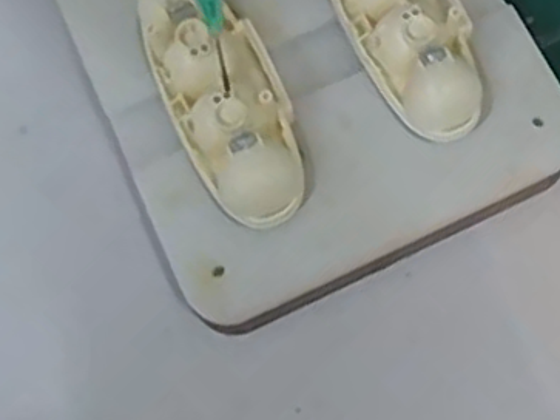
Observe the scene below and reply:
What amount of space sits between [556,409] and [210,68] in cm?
11.2

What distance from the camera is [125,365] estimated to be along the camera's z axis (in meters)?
0.220

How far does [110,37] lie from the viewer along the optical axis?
22.1 cm

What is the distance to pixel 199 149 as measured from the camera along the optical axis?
0.206 m

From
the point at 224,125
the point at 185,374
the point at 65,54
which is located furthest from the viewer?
the point at 65,54

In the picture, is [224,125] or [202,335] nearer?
[224,125]

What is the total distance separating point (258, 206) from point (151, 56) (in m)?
0.044

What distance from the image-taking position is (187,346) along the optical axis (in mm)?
221

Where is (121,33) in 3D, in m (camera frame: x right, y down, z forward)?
(-0.038, -0.042, 0.221)

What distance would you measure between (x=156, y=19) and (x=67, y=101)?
44 mm

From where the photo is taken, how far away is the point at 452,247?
0.220m

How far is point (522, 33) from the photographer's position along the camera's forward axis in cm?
21.4

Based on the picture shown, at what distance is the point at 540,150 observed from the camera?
20.6cm

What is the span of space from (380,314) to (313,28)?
71 millimetres

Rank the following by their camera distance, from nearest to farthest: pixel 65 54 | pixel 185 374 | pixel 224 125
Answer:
1. pixel 224 125
2. pixel 185 374
3. pixel 65 54

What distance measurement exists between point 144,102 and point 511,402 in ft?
0.367

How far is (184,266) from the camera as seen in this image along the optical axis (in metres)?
0.205

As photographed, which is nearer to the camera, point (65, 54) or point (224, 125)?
point (224, 125)

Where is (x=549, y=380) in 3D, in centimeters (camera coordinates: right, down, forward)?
(6.4, 4.1, 21.1)

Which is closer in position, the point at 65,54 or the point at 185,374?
the point at 185,374

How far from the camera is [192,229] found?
0.206 meters

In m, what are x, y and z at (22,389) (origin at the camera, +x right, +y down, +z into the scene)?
(-0.059, 0.041, 0.219)
